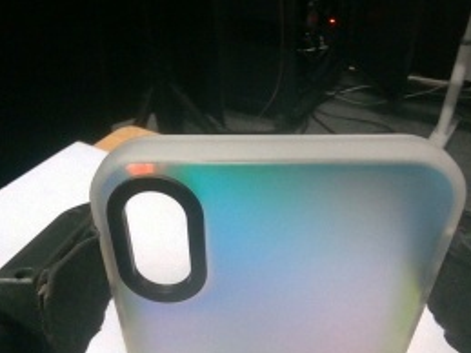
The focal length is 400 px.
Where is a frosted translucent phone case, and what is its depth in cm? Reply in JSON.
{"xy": [270, 341], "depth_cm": 9.0}
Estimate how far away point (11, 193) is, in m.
0.513
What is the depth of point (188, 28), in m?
1.434
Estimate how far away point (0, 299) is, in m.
0.064
